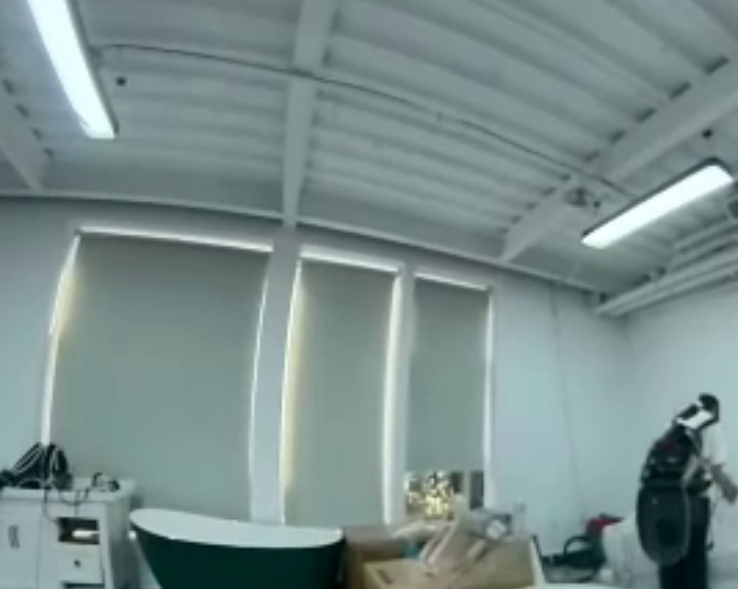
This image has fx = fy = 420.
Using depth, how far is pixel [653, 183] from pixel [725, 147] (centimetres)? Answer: Around 63 cm
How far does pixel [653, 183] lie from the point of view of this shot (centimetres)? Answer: Around 270 cm
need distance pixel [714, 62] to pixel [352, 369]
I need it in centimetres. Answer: Around 324 cm
